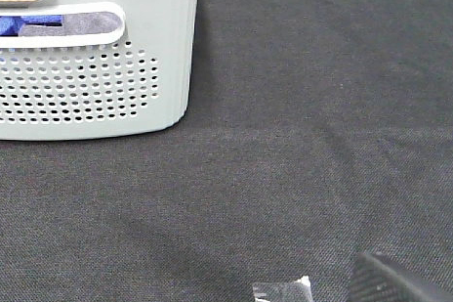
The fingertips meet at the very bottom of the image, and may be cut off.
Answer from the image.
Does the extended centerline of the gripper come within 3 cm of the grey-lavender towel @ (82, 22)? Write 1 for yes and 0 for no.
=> 0
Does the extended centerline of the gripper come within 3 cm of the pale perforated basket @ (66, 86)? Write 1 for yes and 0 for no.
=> 0
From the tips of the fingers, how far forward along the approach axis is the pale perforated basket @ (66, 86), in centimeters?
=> That'd be 30.6 cm.
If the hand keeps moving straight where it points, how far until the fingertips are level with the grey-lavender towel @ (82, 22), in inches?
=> Approx. 11.0 in.
